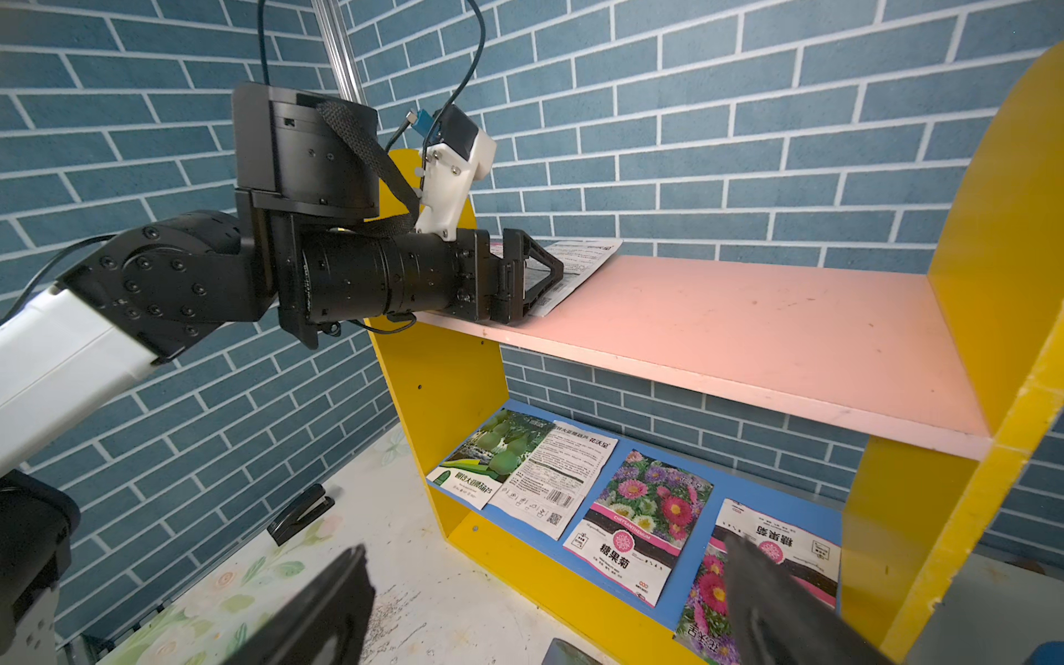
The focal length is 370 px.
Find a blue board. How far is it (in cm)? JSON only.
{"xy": [796, 511], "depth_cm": 43.4}
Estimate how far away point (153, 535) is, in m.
0.621
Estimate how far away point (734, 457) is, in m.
0.681
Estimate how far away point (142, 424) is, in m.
0.590
